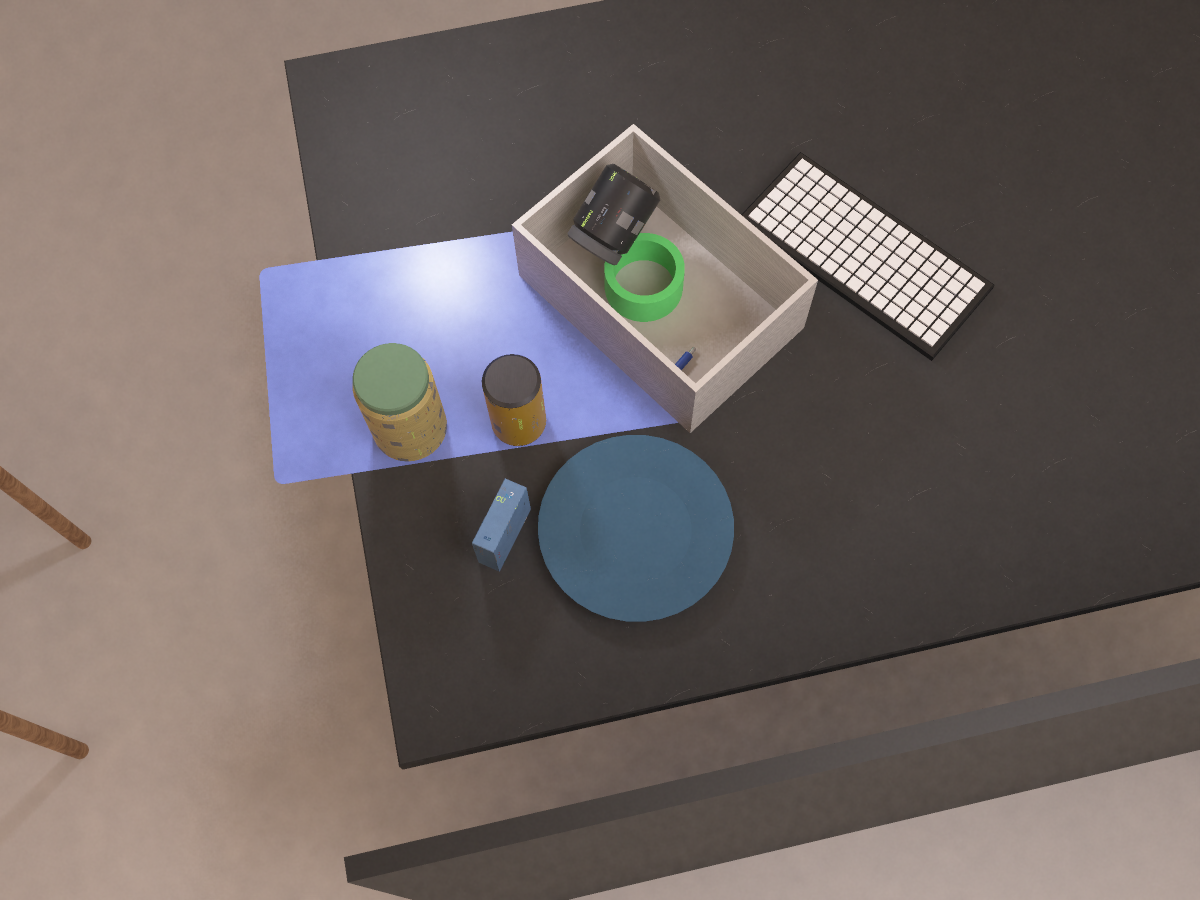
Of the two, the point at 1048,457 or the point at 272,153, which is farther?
the point at 272,153

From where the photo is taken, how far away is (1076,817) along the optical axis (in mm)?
2149

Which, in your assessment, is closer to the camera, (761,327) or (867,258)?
(761,327)

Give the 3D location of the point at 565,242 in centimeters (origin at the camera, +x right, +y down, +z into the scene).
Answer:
(-4.4, -26.2, 162.4)

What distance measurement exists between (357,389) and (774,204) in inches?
23.22

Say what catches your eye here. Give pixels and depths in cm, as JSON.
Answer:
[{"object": "jar", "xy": [613, 214], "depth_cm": 148.5}, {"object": "plate", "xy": [636, 528], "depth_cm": 148.3}]

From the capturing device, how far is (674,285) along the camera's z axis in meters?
1.54

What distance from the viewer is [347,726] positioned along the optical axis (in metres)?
2.22

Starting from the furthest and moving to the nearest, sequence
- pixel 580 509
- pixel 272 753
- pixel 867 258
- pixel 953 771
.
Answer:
pixel 272 753 > pixel 867 258 > pixel 580 509 > pixel 953 771

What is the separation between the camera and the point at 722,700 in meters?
2.23

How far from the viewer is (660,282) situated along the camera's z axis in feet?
5.25

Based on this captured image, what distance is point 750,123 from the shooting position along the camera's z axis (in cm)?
168.9

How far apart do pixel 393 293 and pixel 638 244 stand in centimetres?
31.2

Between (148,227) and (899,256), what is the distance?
1638 mm

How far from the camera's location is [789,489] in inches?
59.13

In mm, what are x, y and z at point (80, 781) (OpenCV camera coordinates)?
(-887, 566, 2192)

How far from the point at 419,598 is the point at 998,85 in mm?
1014

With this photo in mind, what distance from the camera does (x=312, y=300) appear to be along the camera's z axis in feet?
5.25
